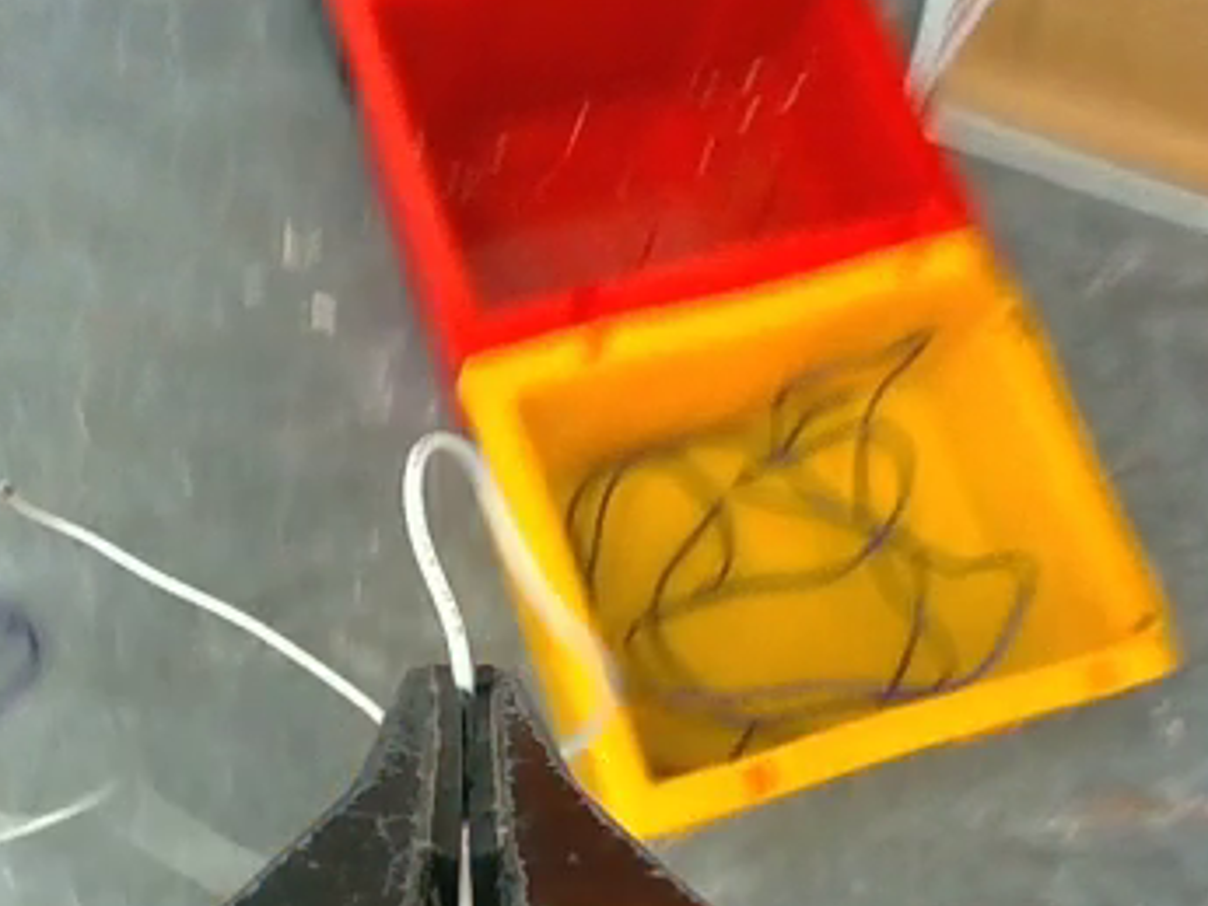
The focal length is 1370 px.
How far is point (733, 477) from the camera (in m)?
0.408
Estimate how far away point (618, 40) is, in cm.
41.3
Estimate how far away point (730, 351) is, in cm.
34.9
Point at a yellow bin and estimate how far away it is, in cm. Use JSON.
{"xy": [821, 501], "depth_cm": 40.8}
